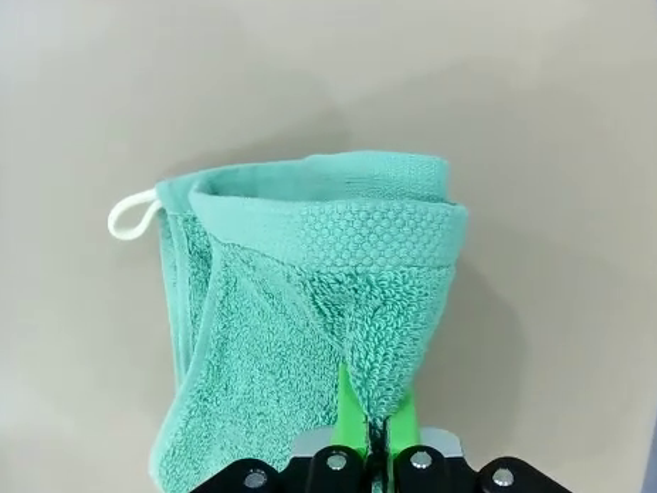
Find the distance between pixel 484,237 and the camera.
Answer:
~0.227 metres
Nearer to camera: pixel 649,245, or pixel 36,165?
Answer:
Pixel 649,245
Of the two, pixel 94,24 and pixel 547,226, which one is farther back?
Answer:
Pixel 94,24
